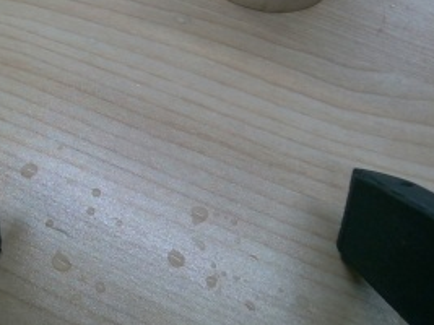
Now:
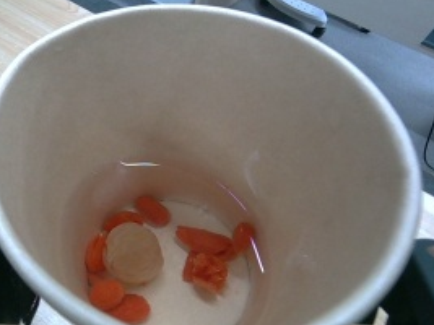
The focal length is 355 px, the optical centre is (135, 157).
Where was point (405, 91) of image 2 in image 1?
out of view
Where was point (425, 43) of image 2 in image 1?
out of view
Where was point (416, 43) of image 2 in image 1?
out of view
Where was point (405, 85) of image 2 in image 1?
out of view
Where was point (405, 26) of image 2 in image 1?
out of view
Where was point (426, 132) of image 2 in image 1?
out of view
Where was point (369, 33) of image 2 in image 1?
out of view
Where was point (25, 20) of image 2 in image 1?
out of view
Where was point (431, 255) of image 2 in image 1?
on the gripper
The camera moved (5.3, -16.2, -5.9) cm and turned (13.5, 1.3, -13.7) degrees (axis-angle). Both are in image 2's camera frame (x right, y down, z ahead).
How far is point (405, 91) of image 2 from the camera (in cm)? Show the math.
In image 1: out of view, so can't triangulate
Depth ≈ 154.8 cm
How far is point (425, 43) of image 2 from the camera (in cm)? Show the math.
In image 1: out of view, so can't triangulate
Depth ≈ 112.4 cm
